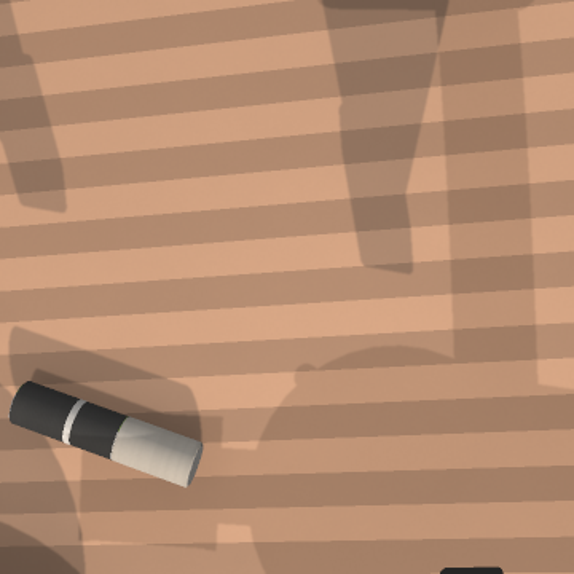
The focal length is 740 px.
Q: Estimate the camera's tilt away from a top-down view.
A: 5 deg.
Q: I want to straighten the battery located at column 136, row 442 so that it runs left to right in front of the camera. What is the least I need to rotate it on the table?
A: 18 deg.
